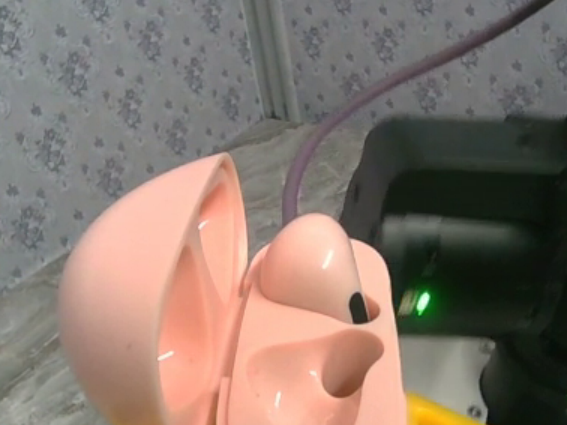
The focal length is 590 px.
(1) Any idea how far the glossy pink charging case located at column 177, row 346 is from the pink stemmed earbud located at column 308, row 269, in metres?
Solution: The distance is about 0.020m.
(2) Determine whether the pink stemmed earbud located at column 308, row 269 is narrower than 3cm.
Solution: Yes.
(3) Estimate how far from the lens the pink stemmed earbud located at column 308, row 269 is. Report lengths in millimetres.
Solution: The pink stemmed earbud located at column 308, row 269 sits about 77mm away.
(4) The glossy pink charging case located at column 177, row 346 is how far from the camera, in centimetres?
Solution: Looks like 6.6cm.
